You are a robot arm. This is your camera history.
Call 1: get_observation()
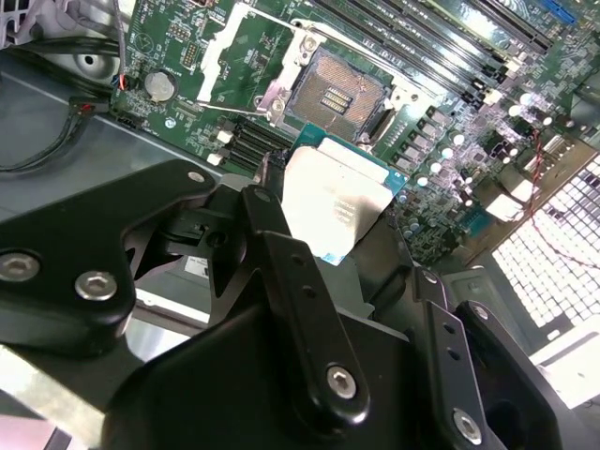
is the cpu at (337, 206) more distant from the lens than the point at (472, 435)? Yes.
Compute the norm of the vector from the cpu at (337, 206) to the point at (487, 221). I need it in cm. 20.1
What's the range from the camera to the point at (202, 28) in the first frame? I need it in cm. 23.9
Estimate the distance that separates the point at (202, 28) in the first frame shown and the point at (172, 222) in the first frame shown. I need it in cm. 19.0
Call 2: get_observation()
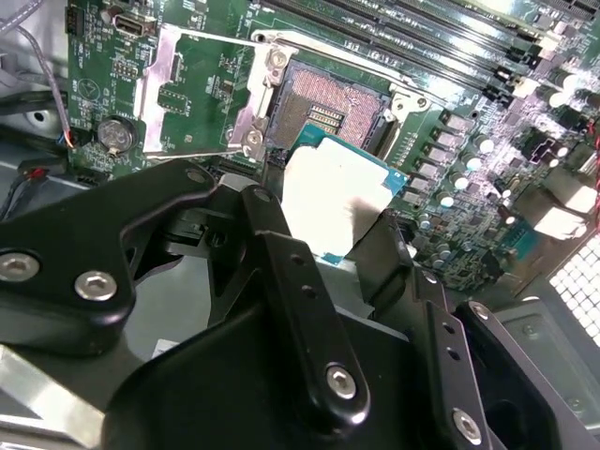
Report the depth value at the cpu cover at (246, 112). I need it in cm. 20.1
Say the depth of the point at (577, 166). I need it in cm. 21.2
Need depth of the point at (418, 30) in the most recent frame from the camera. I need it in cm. 18.4
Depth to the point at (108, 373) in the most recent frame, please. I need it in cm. 6.1
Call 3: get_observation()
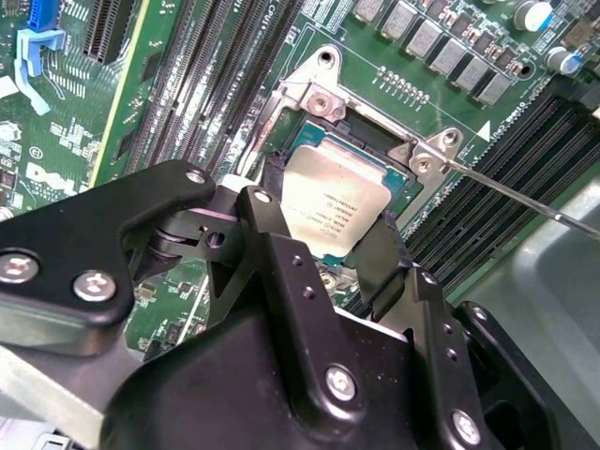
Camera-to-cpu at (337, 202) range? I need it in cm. 14.6
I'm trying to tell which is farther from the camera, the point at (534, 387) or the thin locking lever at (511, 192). thin locking lever at (511, 192)
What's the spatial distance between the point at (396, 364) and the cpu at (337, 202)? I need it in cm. 7.5
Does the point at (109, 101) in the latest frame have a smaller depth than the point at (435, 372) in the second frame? No.
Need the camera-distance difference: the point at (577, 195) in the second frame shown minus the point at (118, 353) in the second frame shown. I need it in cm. 14.3
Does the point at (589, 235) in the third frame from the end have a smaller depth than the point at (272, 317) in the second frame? No.
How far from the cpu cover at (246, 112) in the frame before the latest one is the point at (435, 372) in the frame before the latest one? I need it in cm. 16.4
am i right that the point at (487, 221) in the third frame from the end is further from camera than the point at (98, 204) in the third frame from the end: Yes.
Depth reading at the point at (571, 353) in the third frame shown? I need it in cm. 13.4
